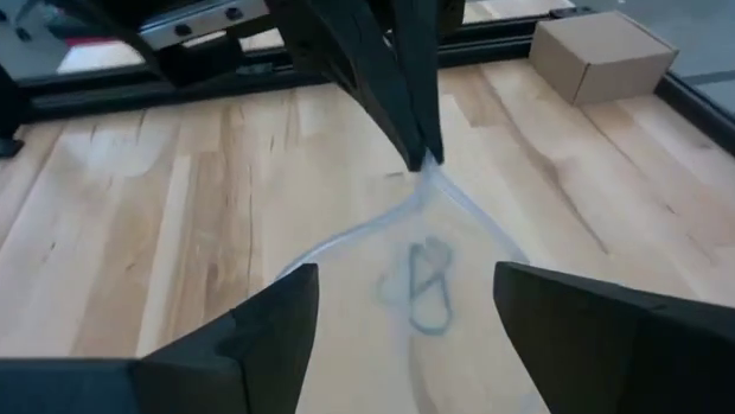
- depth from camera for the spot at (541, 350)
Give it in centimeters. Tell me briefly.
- The estimated depth of the spot at (541, 350) from the camera is 7.9 cm.
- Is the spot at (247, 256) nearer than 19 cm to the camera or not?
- no
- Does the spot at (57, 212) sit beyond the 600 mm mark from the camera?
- no
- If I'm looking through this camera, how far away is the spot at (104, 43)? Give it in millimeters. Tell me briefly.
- The distance from the camera to the spot at (104, 43) is 563 mm.
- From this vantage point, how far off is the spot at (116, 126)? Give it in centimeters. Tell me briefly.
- The estimated depth of the spot at (116, 126) from the camera is 43.4 cm.
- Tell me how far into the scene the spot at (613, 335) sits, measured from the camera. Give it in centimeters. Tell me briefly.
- The distance between the lens and the spot at (613, 335) is 6.3 cm.
